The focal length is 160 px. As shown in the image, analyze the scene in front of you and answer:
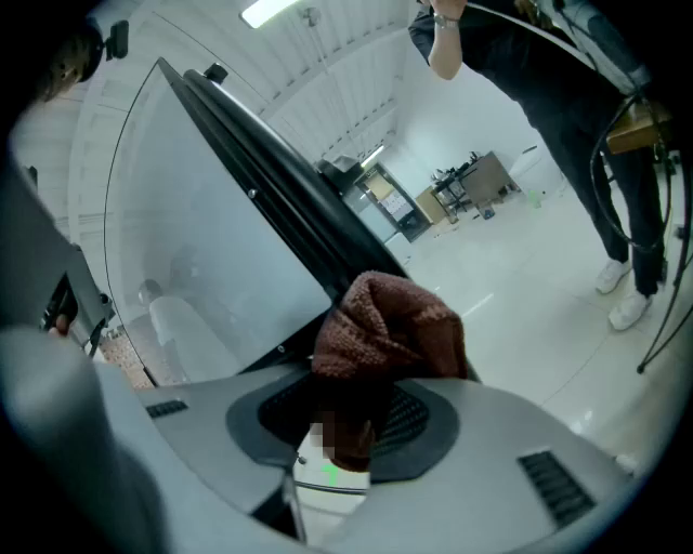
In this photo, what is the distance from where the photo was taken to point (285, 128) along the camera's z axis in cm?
173.1

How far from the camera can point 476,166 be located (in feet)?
5.517

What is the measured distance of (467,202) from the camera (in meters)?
2.656

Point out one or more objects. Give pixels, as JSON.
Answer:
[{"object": "brown knitted cloth", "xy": [389, 320]}]

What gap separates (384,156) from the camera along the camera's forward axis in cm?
376.4

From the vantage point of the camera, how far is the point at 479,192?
6.177 feet

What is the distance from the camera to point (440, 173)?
112.26 inches
